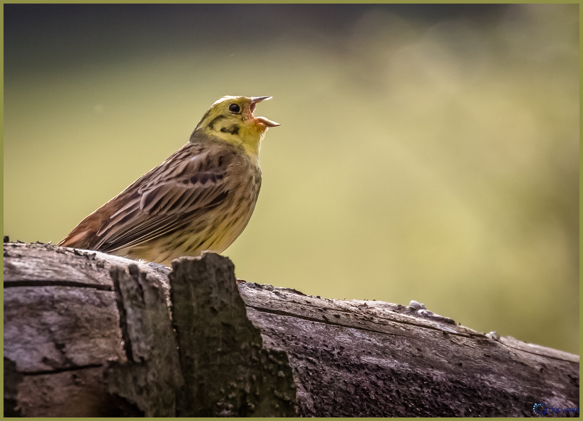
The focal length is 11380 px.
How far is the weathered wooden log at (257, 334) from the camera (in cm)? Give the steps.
Edge pixels: (3, 355), (578, 355)
Physical size ≈ 24.1 cm
Apparent size = 578 − 3 = 575 px
Distance = focal length × physical size ÷ apparent size = 11380 × 24.1 ÷ 575 = 477.0 cm
